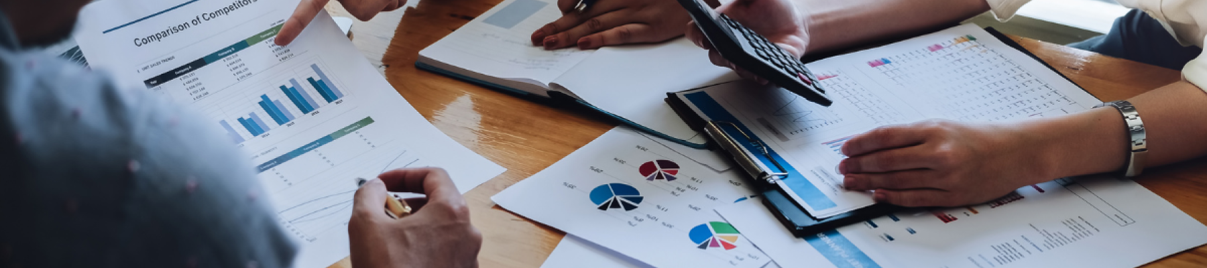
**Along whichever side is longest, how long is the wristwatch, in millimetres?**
60 mm

